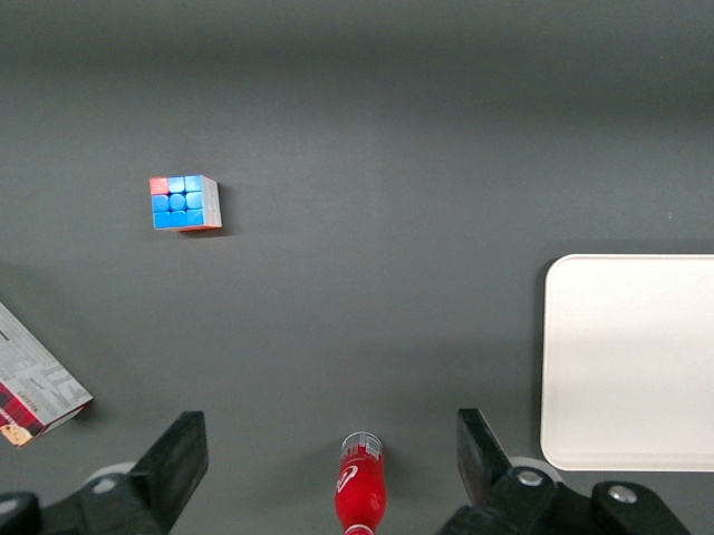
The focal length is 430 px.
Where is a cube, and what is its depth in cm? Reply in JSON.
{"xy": [184, 201], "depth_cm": 46.5}
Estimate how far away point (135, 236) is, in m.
0.523
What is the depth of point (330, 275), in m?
0.525
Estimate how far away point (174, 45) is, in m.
0.508
